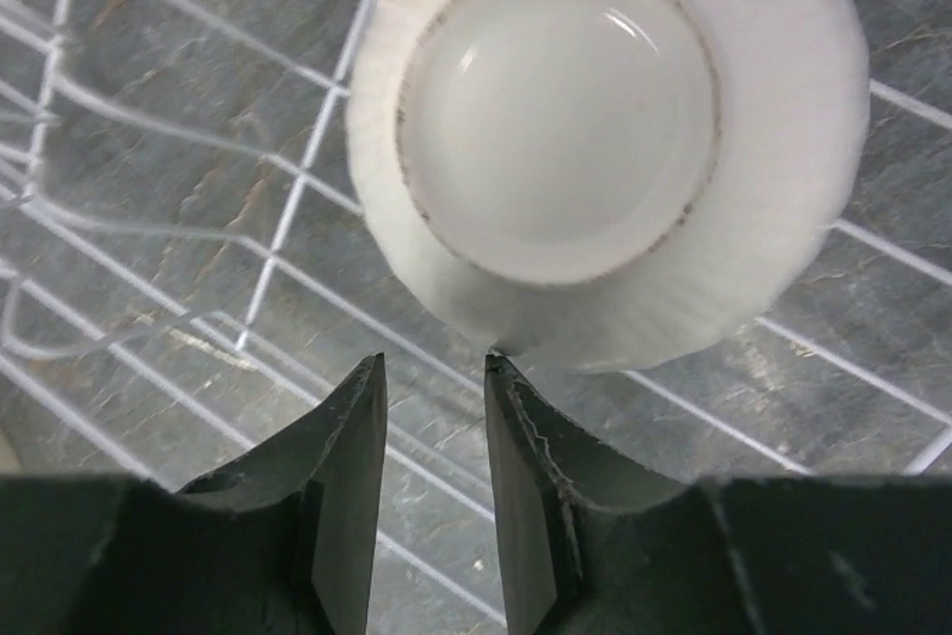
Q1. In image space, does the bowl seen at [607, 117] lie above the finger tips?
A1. Yes

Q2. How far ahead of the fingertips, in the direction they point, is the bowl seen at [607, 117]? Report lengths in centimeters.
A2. ~2 cm

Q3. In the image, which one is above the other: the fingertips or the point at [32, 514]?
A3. The fingertips

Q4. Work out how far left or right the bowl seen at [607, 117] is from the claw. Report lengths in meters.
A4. Right by 0.03 m

